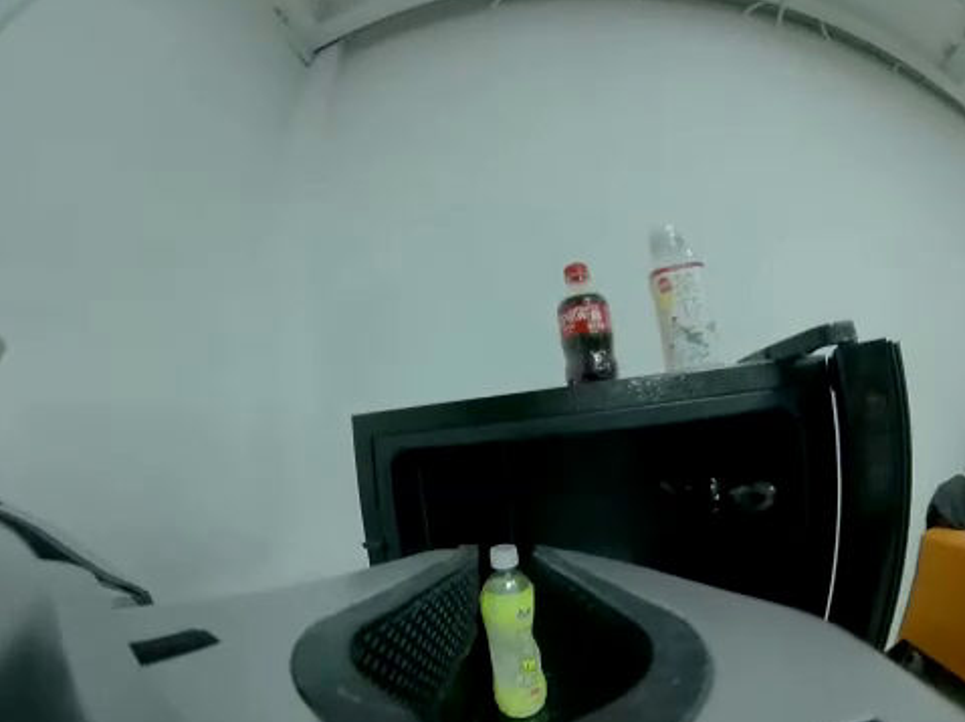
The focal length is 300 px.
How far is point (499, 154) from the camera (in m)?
0.67
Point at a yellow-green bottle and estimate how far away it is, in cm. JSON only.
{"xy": [509, 591], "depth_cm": 29.2}
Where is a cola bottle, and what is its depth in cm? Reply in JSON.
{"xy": [582, 317], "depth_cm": 32.2}
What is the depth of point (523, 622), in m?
0.28
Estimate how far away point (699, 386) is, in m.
0.19
